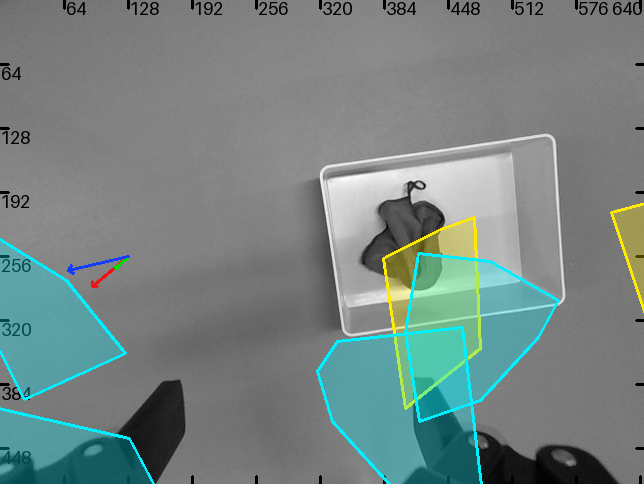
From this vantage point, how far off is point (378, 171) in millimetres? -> Roughly 613mm.
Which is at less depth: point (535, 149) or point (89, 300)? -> Point (535, 149).
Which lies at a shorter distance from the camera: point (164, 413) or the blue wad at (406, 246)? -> Point (164, 413).
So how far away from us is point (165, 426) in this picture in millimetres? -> Roughly 132mm.
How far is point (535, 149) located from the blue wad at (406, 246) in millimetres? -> Roughly 229mm.
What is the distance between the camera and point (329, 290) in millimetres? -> Roughly 644mm.
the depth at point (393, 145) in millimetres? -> Roughly 610mm.
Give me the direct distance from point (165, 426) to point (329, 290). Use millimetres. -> Roughly 516mm.
